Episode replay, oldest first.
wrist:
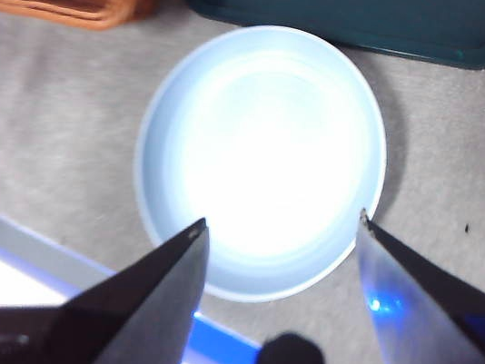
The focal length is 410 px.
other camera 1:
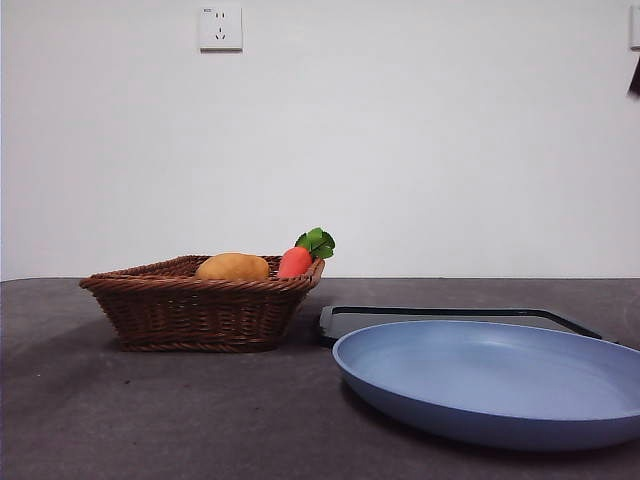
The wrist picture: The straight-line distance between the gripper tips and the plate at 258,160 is 20.2 cm.
